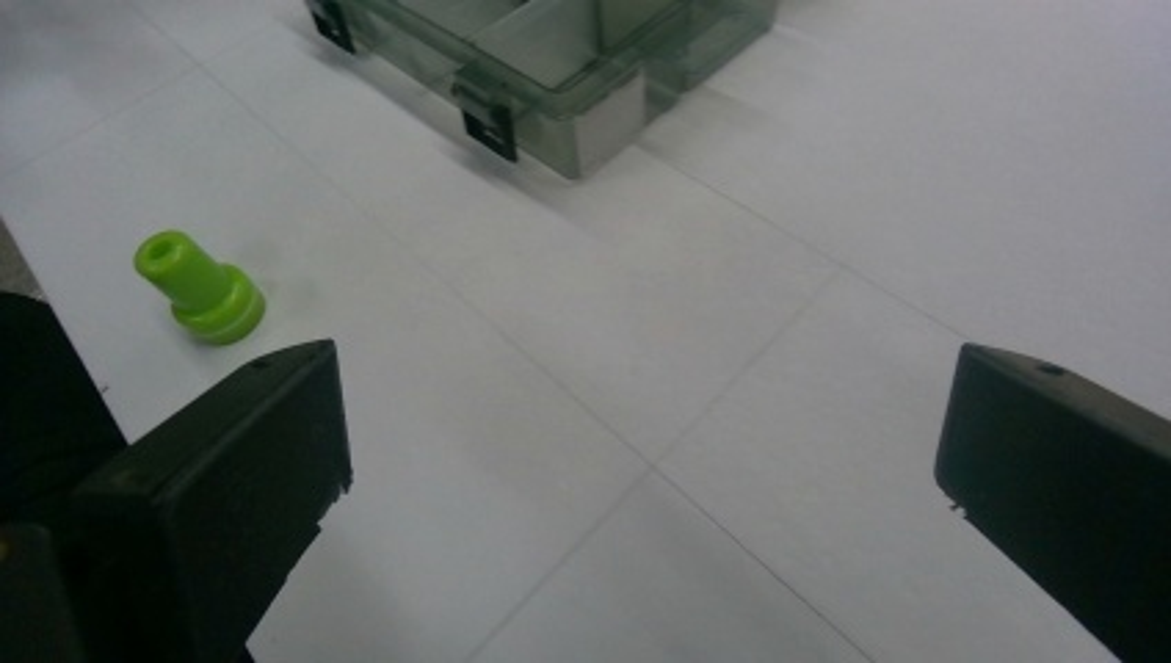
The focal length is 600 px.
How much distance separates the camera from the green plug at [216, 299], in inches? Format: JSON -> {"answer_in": 7.8}
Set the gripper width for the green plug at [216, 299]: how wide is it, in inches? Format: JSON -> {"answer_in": 0.9}
